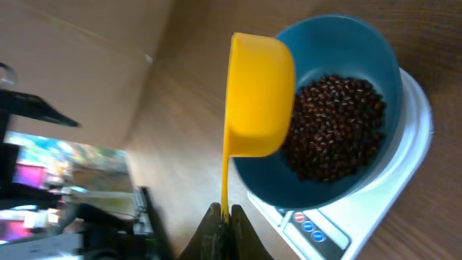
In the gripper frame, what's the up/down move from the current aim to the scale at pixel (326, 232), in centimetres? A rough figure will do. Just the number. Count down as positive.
12

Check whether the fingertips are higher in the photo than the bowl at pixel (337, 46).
no

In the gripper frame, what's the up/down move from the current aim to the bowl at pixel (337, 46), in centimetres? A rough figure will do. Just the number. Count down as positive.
-5

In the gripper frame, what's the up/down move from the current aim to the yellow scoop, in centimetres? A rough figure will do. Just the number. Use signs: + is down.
-4

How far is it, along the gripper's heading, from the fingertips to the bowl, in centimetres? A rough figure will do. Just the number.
16

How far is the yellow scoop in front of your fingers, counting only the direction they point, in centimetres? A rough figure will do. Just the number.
3

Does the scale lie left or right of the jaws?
right

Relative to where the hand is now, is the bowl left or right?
right

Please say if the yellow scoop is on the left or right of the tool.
right

